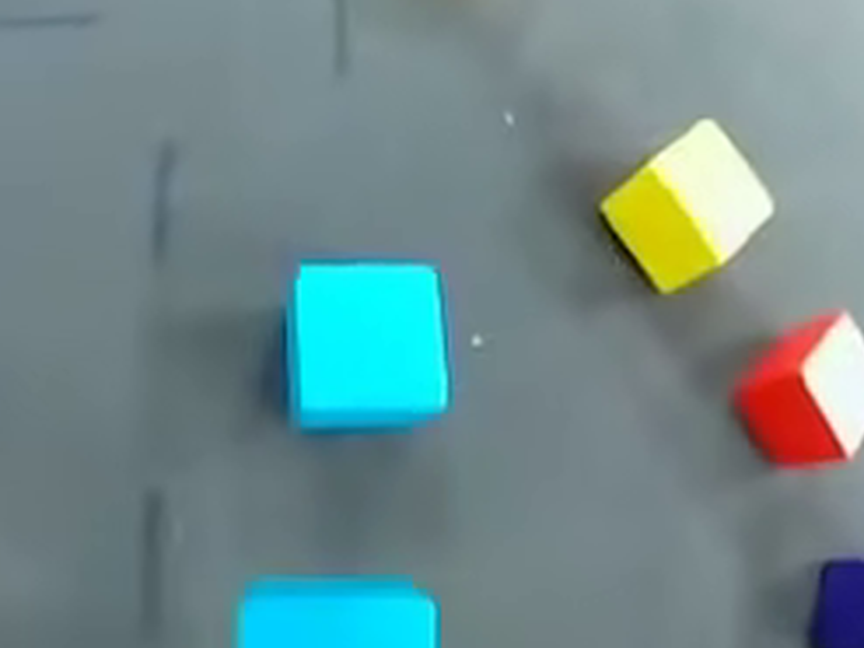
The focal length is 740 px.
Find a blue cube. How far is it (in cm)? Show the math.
Location: (365, 355)
Endpoints: (288, 346), (442, 346)
Apparent size = 442 - 288 = 154 px
Physical size ≈ 3.1 cm
Distance = focal length * physical size / apparent size = 740 * 3.1 / 154 = 14.9 cm
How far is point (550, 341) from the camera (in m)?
0.186
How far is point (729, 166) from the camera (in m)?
0.167
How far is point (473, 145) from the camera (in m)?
0.191
